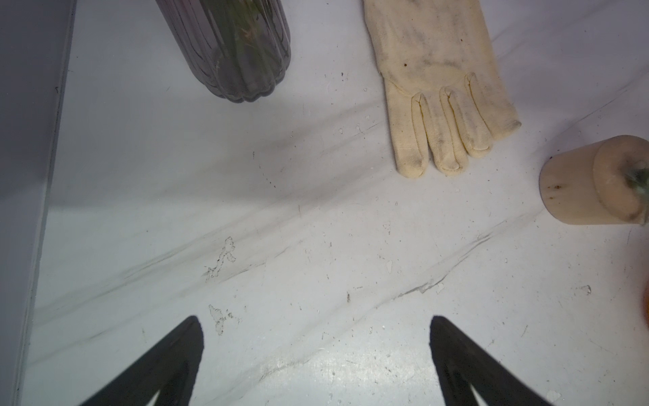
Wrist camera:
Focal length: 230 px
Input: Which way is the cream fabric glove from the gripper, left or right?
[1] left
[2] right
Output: 2
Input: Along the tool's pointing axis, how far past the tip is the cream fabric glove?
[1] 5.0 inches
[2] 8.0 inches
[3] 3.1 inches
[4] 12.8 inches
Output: 2
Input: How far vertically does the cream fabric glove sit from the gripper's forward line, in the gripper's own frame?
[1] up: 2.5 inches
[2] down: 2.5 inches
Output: 1
